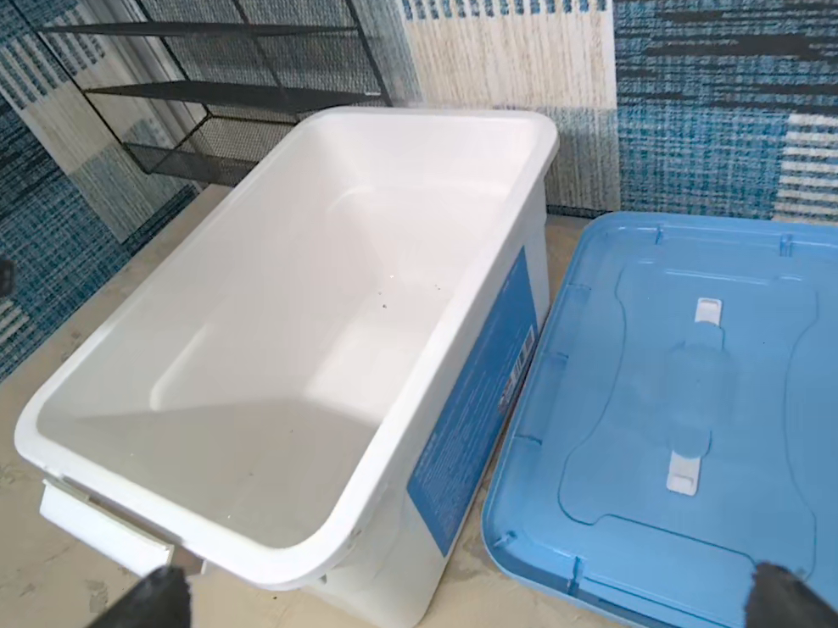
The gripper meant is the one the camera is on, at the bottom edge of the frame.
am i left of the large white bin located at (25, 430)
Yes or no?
No.
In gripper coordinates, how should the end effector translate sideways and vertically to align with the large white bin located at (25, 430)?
To line the gripper up with the large white bin located at (25, 430) in its own frame, it should move 0.245 metres left and 0.127 metres down.
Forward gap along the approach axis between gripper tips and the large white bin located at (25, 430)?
Along where the gripper points, the separation between its tips and the large white bin located at (25, 430) is 0.192 metres.
